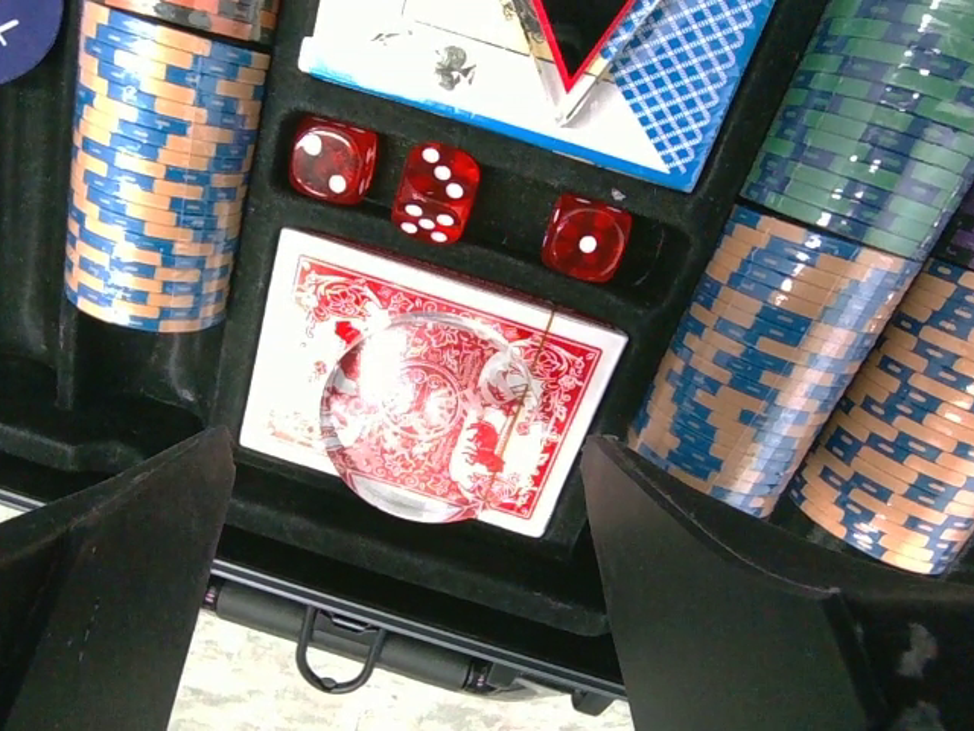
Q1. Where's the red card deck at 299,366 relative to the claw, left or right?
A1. left

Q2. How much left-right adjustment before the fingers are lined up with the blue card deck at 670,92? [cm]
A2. right 5.6 centimetres

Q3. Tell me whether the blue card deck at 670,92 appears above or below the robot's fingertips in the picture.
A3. above

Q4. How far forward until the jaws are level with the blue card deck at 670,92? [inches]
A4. 2.0 inches

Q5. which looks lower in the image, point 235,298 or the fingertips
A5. the fingertips

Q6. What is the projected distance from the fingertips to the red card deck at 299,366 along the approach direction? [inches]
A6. 1.2 inches

